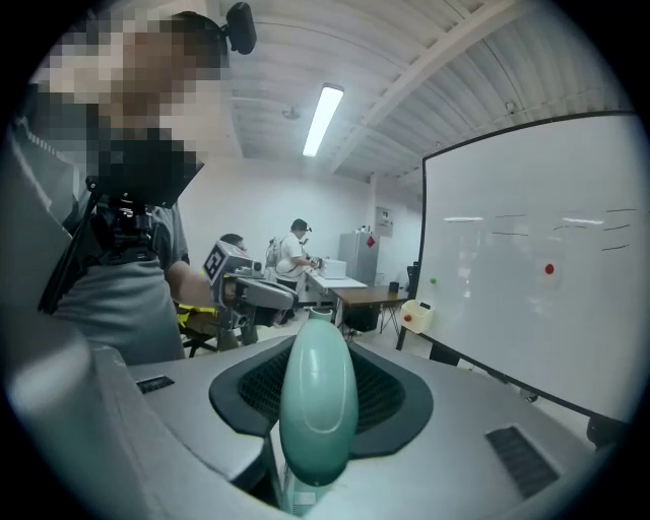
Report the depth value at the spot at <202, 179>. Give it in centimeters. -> 266.8
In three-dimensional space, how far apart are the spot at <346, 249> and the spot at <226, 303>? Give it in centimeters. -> 307.9
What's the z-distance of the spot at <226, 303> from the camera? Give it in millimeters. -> 263
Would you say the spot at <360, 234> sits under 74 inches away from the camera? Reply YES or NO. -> NO.
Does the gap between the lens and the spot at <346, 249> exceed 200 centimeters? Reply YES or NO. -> YES.
